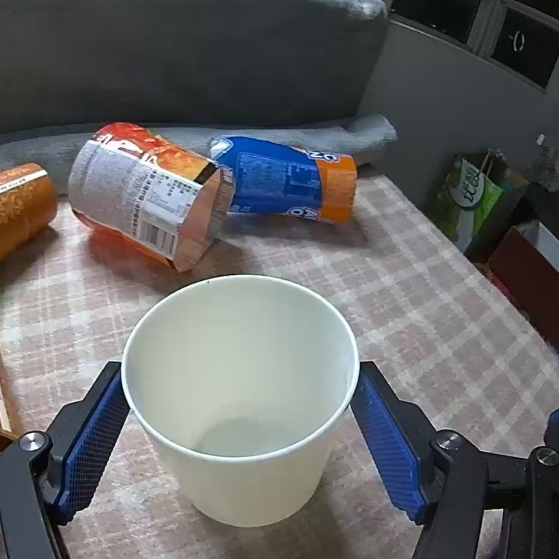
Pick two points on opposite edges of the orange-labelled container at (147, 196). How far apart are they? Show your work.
Actual span ≈ 6.9 cm
Opposite edges: (125, 239), (173, 143)
Span in the image = √((173 − 125)² + (239 − 143)²) = 107 px
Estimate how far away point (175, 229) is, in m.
0.209
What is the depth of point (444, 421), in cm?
20.1
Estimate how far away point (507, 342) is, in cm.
25.4
